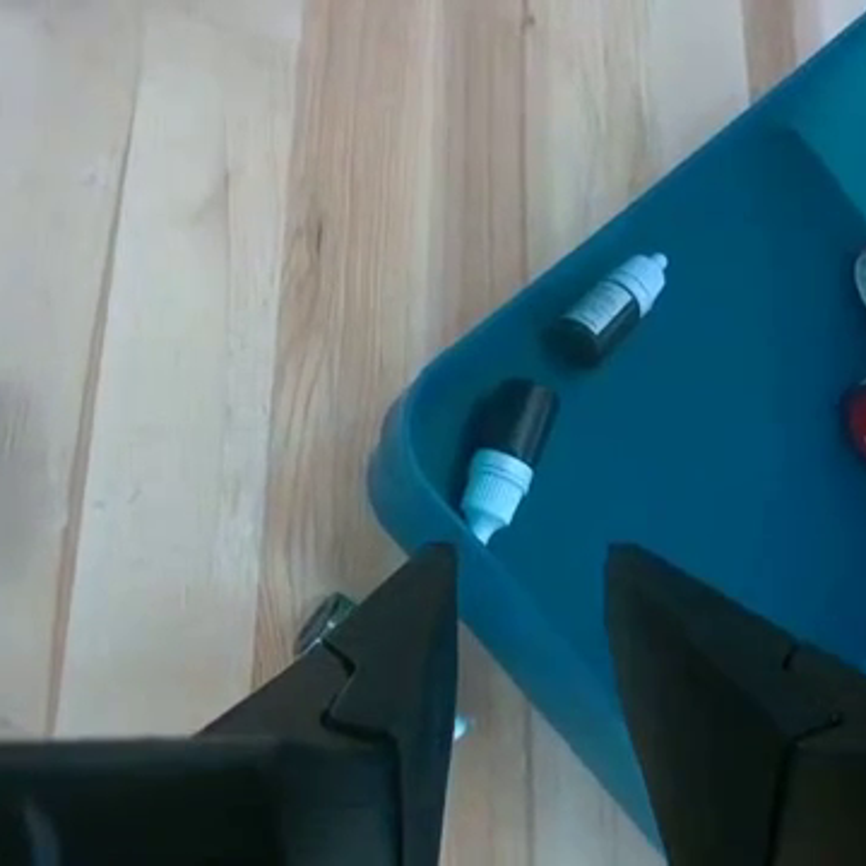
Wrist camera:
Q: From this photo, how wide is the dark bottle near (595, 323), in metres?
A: 0.017 metres
